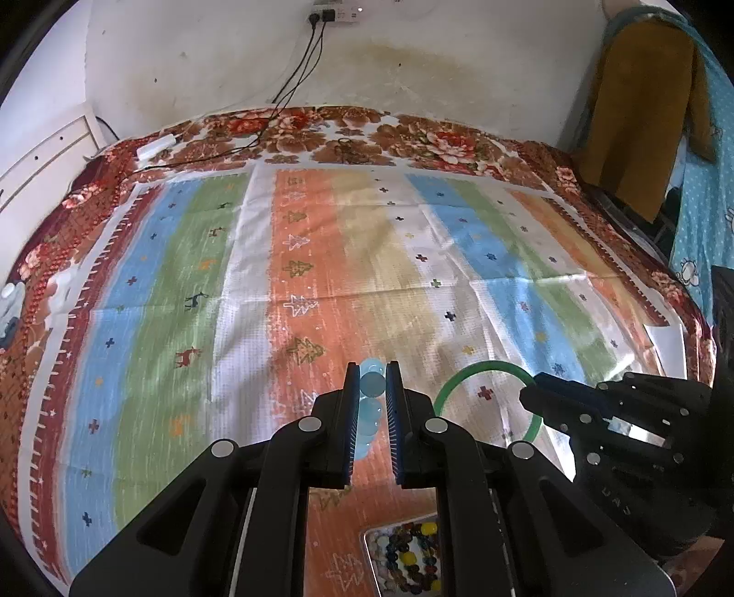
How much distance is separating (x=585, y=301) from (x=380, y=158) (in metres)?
0.62

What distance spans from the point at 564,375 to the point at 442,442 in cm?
36.6

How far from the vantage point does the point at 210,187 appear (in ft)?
1.67

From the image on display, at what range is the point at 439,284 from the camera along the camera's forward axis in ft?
1.32

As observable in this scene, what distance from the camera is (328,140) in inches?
28.36

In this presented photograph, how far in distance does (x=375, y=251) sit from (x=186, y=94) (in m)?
0.92

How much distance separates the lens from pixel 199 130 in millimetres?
666

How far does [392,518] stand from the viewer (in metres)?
0.20

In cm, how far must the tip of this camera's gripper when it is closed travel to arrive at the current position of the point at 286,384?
17.0

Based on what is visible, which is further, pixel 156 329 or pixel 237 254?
pixel 237 254

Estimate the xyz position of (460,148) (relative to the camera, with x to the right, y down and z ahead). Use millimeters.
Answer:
(297, -521, 812)

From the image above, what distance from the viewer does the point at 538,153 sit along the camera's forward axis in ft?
2.91

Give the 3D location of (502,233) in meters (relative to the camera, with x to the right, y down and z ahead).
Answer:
(0.277, -0.149, 0.546)

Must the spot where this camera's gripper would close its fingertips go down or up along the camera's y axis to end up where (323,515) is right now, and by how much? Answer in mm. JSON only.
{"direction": "down", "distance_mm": 147}

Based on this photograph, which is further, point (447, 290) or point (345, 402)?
point (447, 290)

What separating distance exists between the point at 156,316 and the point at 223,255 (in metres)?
0.14

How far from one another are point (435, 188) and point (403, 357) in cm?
48.3

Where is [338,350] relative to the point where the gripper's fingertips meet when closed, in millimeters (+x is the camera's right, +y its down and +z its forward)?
(-37, 17, 179)

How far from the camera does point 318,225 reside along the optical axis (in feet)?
1.51

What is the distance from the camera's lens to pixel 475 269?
437 mm

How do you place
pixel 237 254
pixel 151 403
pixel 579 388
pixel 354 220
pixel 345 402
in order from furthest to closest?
pixel 354 220 → pixel 237 254 → pixel 151 403 → pixel 579 388 → pixel 345 402

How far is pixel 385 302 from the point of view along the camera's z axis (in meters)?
0.36

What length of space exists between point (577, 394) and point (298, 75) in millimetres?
1036

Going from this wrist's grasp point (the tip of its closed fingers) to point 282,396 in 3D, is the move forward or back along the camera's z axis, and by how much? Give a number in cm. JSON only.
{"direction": "forward", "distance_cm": 12.9}

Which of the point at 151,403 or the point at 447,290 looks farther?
the point at 447,290

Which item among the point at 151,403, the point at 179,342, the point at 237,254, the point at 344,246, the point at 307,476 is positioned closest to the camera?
the point at 307,476

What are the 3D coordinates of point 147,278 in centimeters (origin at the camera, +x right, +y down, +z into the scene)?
(-33.7, -3.7, 32.3)
